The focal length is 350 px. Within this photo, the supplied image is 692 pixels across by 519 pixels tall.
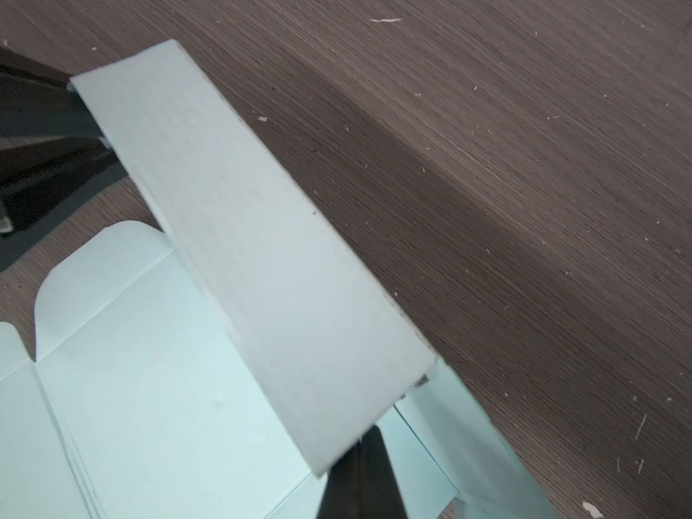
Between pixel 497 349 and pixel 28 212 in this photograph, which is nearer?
pixel 28 212

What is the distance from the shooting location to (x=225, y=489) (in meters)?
0.20

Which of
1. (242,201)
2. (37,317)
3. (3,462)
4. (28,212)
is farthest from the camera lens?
(37,317)

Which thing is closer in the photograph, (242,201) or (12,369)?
(242,201)

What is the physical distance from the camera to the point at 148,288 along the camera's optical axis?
0.23 metres

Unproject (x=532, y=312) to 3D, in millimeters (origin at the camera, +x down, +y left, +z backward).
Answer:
(32, -124, -230)

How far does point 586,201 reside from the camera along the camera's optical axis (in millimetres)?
235

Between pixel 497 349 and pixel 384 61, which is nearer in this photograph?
pixel 497 349

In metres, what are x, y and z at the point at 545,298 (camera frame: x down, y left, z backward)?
(0.024, -0.133, -0.230)

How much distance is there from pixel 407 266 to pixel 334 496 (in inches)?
6.95

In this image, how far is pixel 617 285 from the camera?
22.9cm

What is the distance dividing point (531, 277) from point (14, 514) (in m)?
0.31

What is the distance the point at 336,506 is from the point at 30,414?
0.23m

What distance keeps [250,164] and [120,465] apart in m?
0.18

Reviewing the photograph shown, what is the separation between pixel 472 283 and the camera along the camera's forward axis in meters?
0.23

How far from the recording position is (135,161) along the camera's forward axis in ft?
0.37

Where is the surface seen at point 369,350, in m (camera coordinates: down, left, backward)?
(0.022, -0.006, -0.090)

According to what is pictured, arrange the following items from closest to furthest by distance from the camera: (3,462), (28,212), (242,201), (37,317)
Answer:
(242,201), (28,212), (3,462), (37,317)

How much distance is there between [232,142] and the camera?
0.381ft

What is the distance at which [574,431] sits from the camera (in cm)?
22.1

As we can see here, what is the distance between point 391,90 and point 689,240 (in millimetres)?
227

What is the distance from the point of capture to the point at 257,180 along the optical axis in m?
0.11

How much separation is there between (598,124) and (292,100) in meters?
0.22
